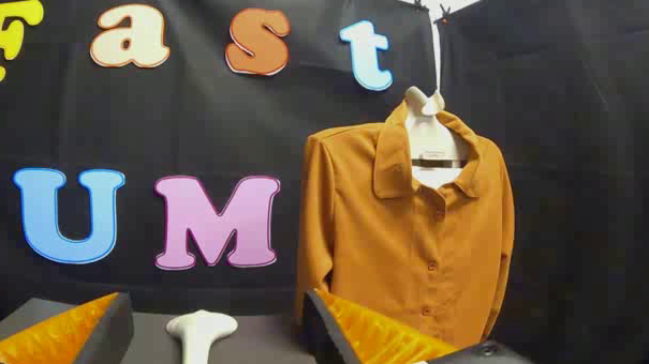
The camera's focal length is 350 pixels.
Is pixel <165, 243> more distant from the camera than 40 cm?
Yes

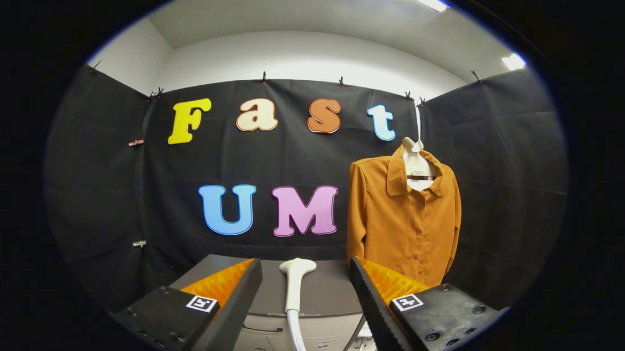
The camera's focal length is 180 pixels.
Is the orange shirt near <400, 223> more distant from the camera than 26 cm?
Yes

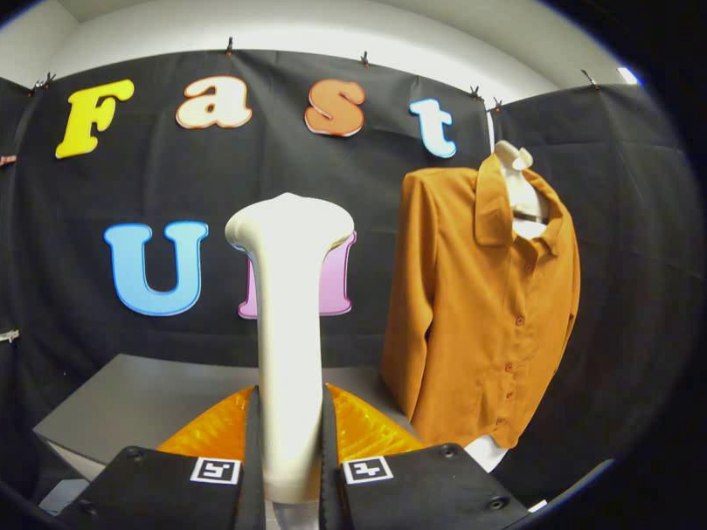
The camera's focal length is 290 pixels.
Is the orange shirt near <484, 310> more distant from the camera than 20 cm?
Yes

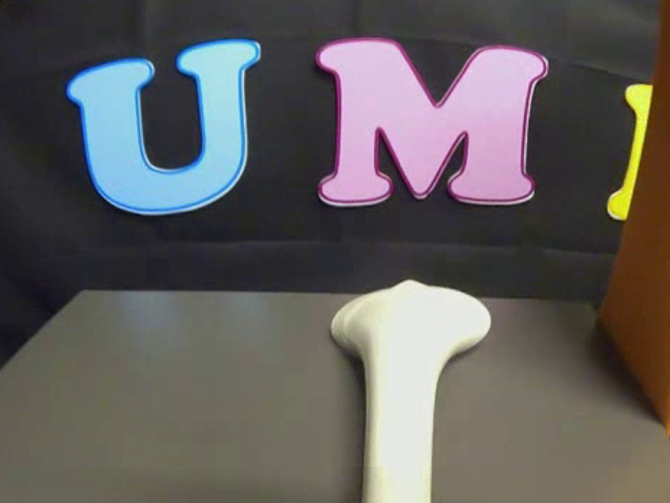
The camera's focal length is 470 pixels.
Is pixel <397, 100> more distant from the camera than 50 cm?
Yes

